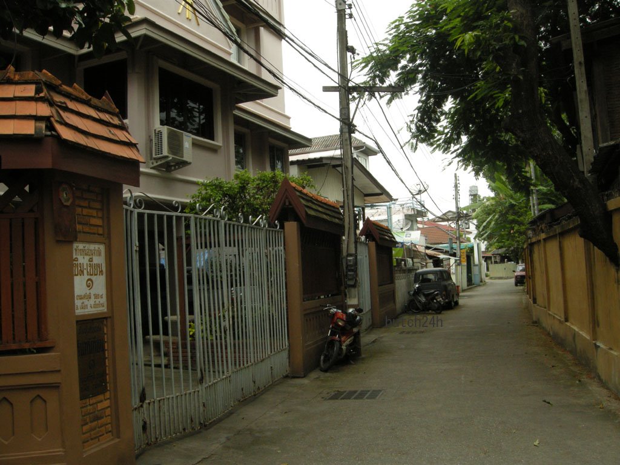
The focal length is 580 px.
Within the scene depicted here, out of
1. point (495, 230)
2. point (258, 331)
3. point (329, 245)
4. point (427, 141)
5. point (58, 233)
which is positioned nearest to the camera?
point (58, 233)

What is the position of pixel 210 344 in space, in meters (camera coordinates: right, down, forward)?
(-1.20, 1.35, 7.04)

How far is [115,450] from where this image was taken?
489 cm

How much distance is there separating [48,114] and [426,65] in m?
12.1

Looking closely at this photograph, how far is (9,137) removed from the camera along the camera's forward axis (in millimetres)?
4203

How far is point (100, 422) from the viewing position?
4.82 meters

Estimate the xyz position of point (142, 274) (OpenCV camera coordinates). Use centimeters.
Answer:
(-318, 80, 1110)

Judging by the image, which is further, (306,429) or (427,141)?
(427,141)

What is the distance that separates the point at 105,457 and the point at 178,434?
1511 mm

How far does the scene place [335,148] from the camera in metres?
32.6

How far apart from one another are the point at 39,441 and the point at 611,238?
6.85 metres

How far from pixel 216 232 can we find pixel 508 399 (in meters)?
4.39

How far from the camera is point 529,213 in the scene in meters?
38.1

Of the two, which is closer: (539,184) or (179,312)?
(179,312)

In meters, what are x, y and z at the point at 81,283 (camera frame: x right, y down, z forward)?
(-1.87, 0.42, 4.79)

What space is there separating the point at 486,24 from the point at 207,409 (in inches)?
303

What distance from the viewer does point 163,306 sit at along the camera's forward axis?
35.8ft

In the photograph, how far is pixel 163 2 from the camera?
1295 centimetres

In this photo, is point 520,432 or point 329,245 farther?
point 329,245

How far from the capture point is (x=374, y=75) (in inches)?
596

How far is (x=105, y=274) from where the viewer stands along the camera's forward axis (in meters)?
5.07

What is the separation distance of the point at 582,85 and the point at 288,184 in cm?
498

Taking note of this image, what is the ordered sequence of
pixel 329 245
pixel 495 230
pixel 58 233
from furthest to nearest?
pixel 495 230 → pixel 329 245 → pixel 58 233
